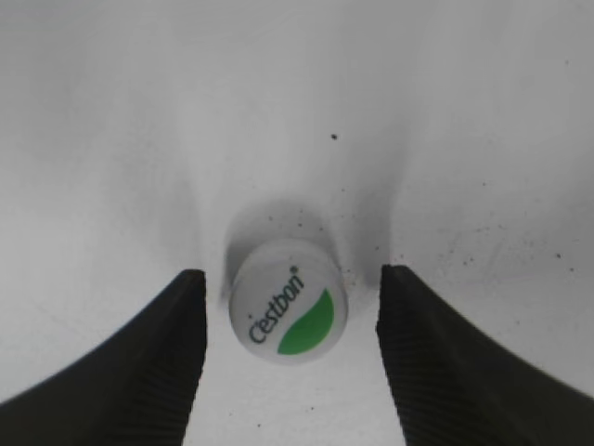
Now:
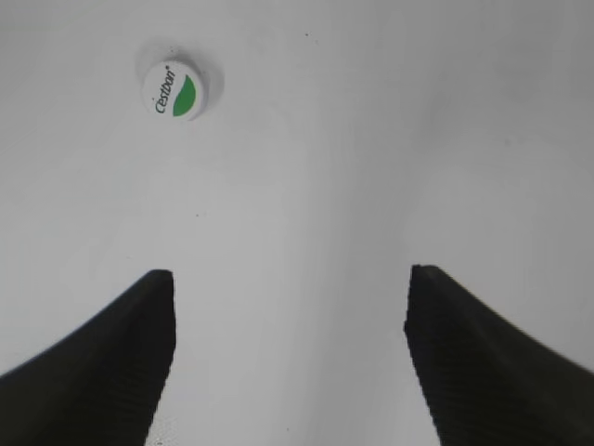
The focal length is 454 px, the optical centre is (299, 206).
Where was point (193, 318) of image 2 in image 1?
out of view
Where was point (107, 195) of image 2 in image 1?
hidden
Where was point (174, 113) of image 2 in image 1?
[281, 349]
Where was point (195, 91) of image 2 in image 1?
[333, 315]
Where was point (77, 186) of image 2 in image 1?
hidden
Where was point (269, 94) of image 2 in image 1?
hidden
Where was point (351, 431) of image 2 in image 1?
out of view
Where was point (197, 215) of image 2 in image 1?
out of view
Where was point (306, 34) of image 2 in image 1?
[569, 254]
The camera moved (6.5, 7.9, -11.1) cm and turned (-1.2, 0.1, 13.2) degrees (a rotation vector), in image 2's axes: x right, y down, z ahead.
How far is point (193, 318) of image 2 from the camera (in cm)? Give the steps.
In image 1: out of view, so can't triangulate
Depth by eye ≈ 27.0 cm
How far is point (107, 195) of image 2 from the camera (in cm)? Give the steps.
In image 1: hidden, so can't triangulate
Depth by eye ≈ 24.7 cm
